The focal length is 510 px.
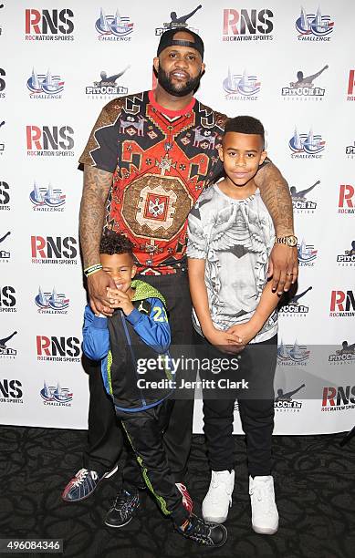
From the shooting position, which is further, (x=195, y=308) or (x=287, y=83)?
(x=287, y=83)

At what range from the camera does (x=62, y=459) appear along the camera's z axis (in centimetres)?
325

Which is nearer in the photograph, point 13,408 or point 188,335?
point 188,335

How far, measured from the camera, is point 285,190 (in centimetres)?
249

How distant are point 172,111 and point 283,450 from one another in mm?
2299

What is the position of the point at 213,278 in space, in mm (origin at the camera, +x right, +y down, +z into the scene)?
(170, -2, 2408)

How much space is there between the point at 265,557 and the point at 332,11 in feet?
9.91

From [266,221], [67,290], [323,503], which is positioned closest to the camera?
[266,221]

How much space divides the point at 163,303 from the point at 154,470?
78 centimetres

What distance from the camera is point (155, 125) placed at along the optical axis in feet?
8.27

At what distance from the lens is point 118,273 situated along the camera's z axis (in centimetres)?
223

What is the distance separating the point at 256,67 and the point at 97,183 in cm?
129

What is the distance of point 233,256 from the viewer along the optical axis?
2.35 m

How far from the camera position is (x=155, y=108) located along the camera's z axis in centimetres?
255

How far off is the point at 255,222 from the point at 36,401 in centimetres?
224

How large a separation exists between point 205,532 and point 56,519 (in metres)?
0.81

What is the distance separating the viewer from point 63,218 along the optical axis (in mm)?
3342

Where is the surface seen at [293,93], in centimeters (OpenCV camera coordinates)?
(70, -113, 307)

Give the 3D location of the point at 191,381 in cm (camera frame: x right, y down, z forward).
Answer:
(8, 57, 282)

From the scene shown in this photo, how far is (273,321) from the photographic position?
99.3 inches

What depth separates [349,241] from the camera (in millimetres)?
3320

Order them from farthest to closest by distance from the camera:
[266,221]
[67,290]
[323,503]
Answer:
[67,290] → [323,503] → [266,221]

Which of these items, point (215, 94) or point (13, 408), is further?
point (13, 408)
